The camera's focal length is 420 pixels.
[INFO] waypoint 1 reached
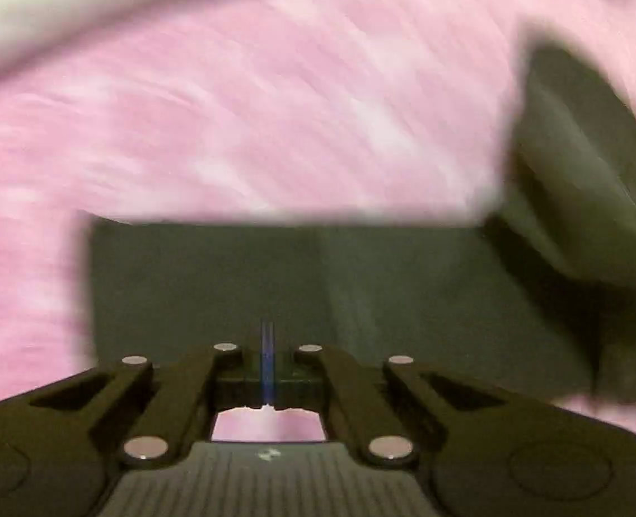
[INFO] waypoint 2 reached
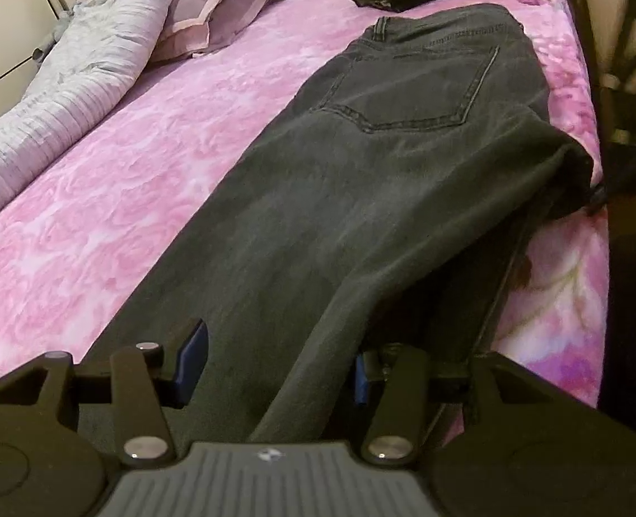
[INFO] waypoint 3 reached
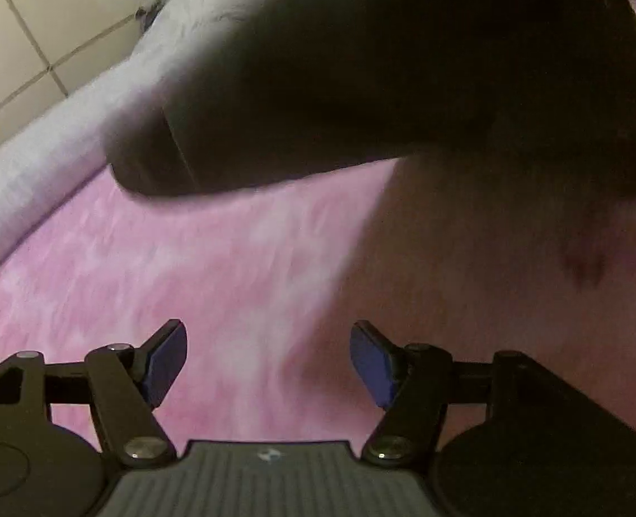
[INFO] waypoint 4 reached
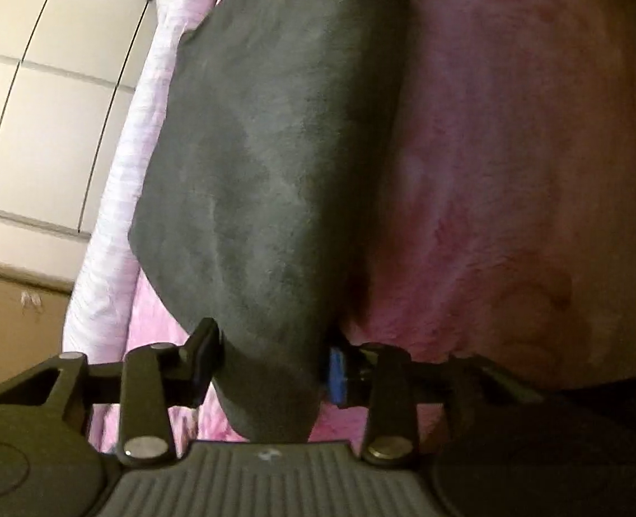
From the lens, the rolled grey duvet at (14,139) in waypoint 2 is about 600 millimeters away.
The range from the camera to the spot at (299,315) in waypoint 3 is 272 millimeters.
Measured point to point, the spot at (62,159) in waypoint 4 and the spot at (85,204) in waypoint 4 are 306 millimeters apart.
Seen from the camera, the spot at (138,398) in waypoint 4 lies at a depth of 77 millimeters.
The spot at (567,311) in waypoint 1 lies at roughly 259 millimeters from the camera.
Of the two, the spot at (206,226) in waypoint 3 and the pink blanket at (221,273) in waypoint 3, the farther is the spot at (206,226) in waypoint 3.
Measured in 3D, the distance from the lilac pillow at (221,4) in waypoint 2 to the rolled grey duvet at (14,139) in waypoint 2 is 581 millimeters.
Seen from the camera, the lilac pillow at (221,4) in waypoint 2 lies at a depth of 864 millimeters.
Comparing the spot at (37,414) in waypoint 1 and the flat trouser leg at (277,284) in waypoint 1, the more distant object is the flat trouser leg at (277,284) in waypoint 1.
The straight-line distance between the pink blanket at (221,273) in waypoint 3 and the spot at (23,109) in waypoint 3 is 2155 millimeters.
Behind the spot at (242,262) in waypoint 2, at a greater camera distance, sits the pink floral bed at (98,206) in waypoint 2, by 203 millimeters.
